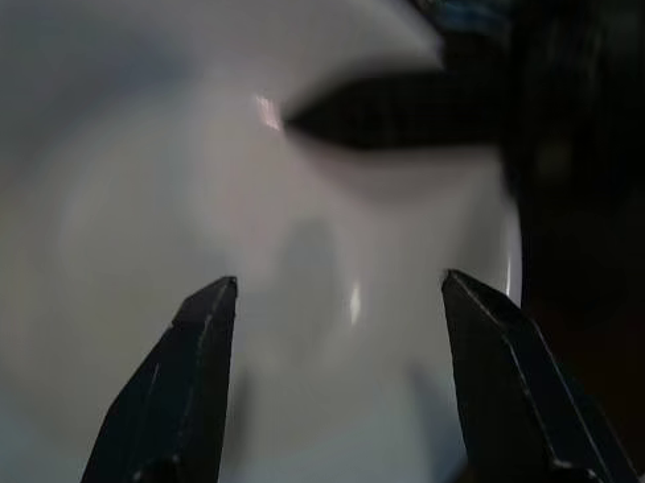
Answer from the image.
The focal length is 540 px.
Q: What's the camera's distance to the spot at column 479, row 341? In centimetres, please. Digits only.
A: 9.3
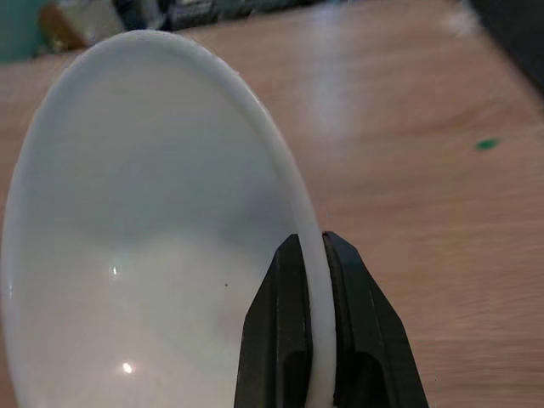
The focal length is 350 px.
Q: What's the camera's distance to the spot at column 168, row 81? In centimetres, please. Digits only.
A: 9.6
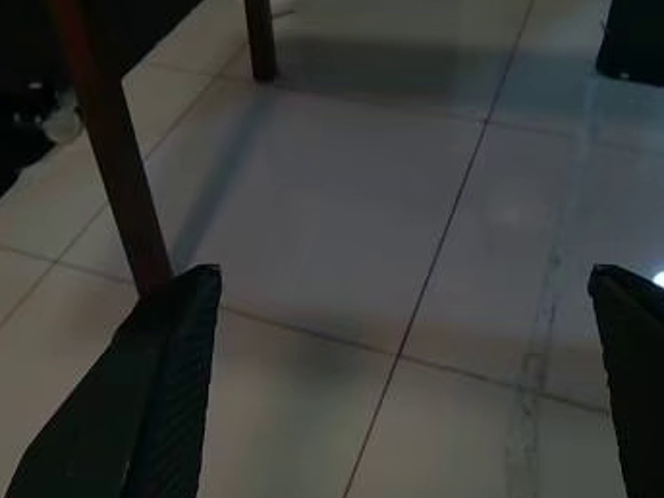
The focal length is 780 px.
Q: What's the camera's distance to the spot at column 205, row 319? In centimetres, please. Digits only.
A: 10.5
